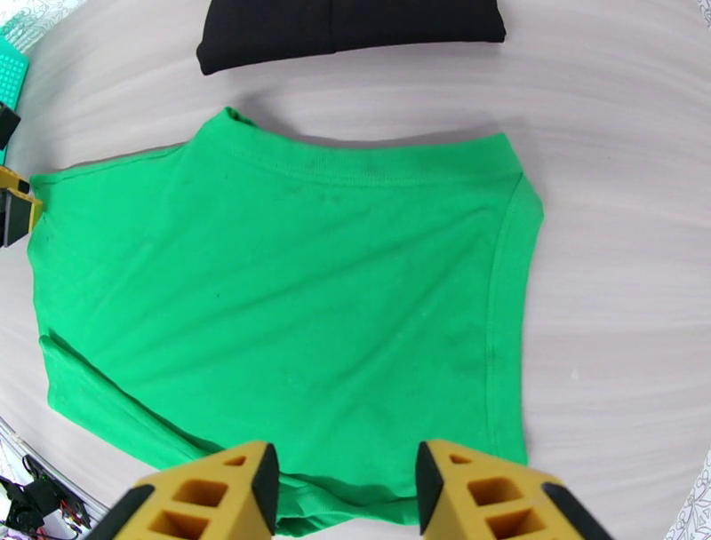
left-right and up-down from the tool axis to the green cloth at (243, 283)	8 cm to the left and 4 cm down
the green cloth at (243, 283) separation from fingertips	18 cm
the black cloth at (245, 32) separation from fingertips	25 cm
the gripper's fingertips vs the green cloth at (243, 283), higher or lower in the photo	lower
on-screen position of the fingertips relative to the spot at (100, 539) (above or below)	above
